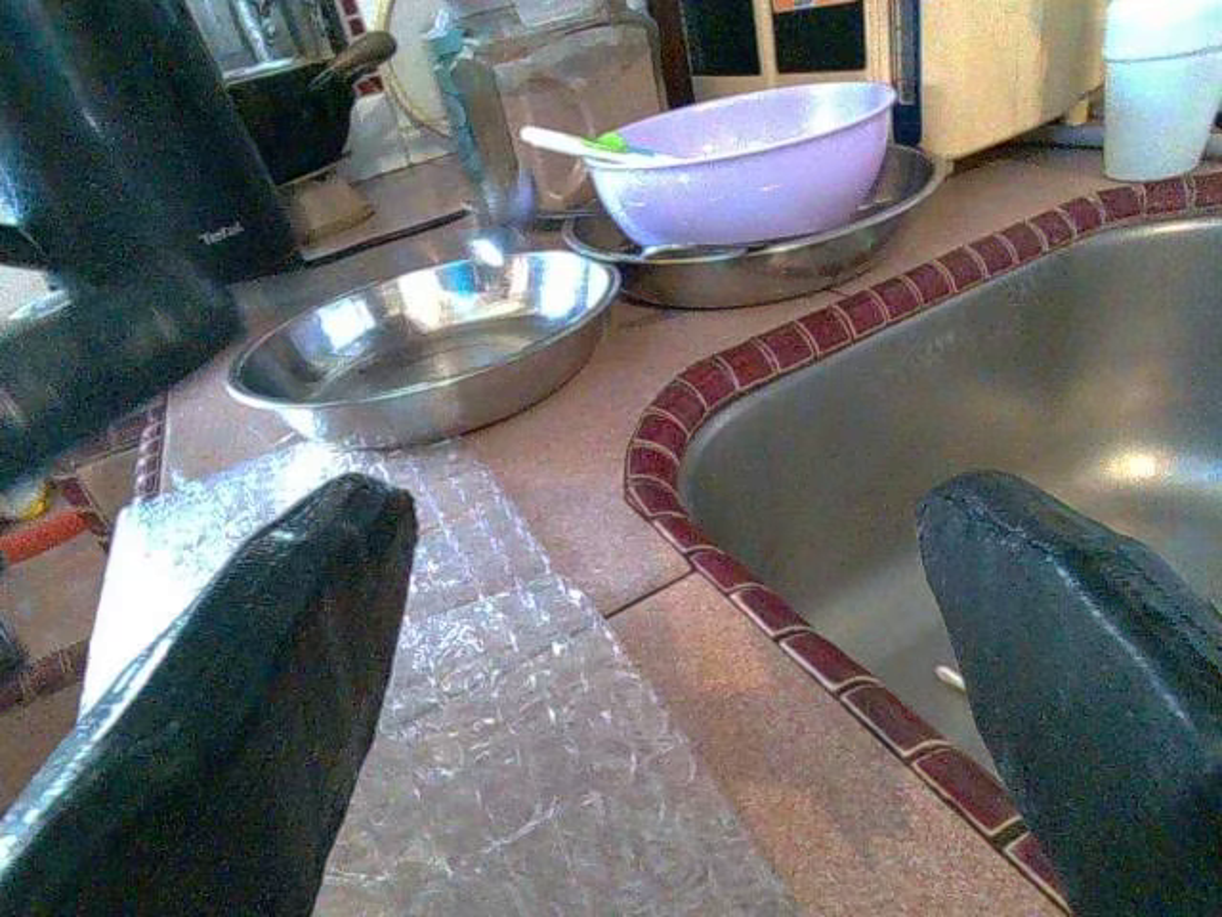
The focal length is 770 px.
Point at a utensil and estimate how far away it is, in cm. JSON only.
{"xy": [440, 352], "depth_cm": 35.6}
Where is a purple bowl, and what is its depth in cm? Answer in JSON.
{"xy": [787, 161], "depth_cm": 30.0}
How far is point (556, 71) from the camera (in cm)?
45.2
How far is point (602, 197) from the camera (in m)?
0.354
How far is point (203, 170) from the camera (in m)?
0.451
